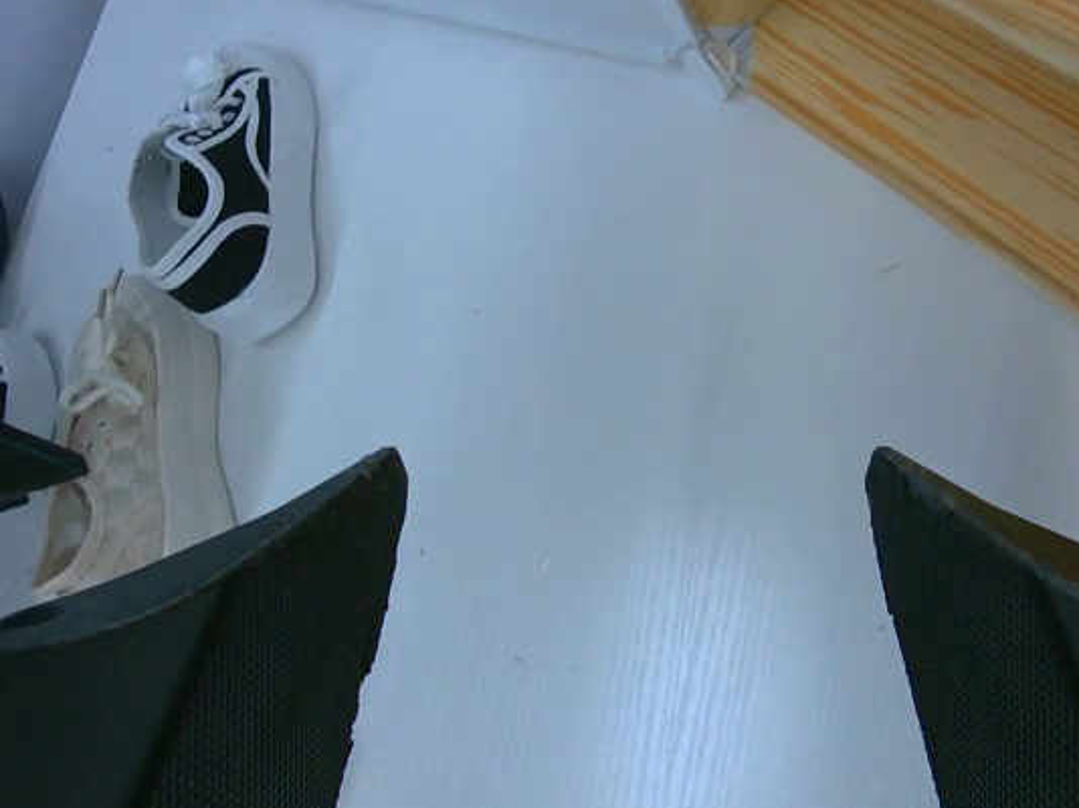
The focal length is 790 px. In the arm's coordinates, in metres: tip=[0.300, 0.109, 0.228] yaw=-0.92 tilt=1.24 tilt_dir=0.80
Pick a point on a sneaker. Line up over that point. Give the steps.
Sneaker: at (223, 182)
Going straight down, the gripper lands at: (847, 560)
Error right in the image ≈ -0.343 m
Error up in the image ≈ 0.236 m
Image right, in the arm's axes = (cos(yaw), sin(yaw)) = (cos(-0.92), sin(-0.92)) = (0.606, -0.796)
Image up, in the arm's axes = (-sin(yaw), cos(yaw)) = (0.796, 0.606)
Move = error right × image right + error up × image up = -0.343 × (0.606, -0.796) + 0.236 × (0.796, 0.606) = (-0.020, 0.416) m
Target = tip + move = (0.300, 0.109) + (-0.020, 0.416) = (0.280, 0.525) m
Length of the move = √((-0.020)² + 0.416²) = 0.416 m
Lined up to begin with (within 0.02 m)? 0.416 ≥ 0.02, so no
